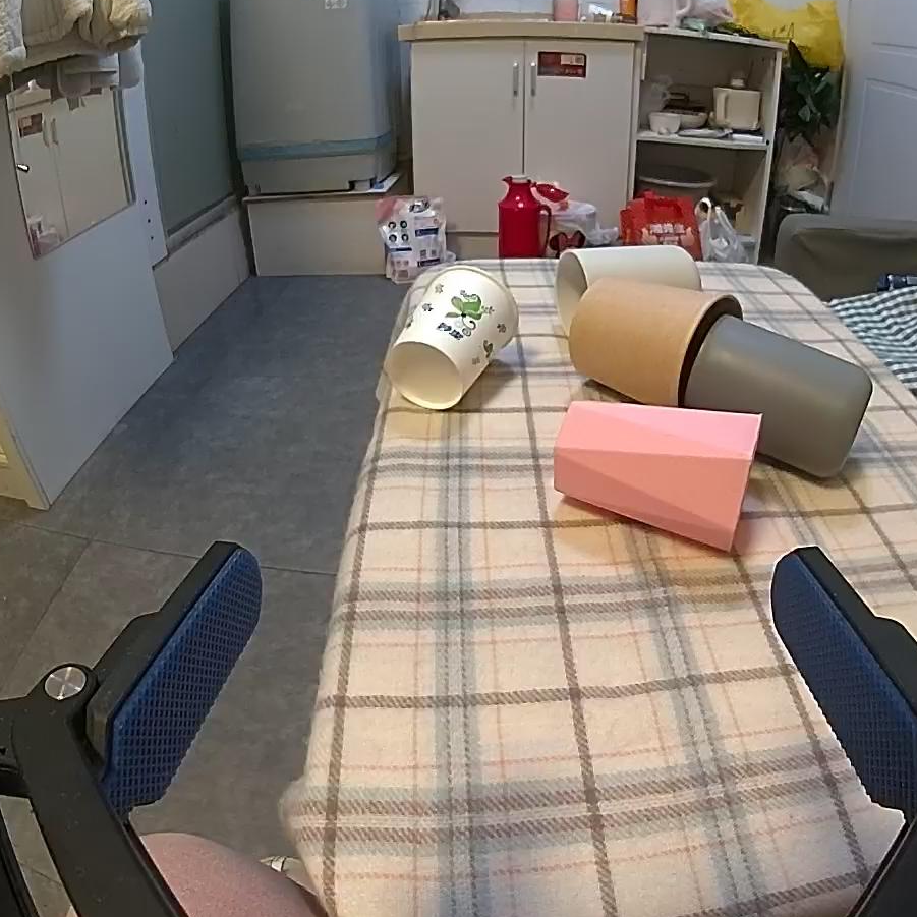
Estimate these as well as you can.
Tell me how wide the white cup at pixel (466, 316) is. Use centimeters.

5.9 centimeters

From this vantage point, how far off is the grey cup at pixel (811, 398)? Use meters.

0.309 meters

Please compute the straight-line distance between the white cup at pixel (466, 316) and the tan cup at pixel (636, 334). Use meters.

0.108 meters

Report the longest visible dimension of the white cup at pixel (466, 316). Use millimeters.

100 millimeters

